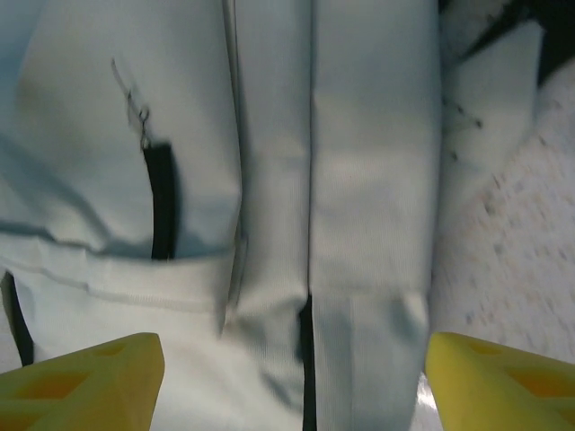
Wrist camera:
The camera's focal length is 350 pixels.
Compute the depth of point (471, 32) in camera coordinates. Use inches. 5.8 inches
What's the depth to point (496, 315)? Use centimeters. 16.1 centimeters
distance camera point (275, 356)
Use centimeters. 15.3 centimeters
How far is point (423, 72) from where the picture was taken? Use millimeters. 128 millimeters
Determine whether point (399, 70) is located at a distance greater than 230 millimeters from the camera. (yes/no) no
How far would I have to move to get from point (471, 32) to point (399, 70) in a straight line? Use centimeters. 4.9 centimeters
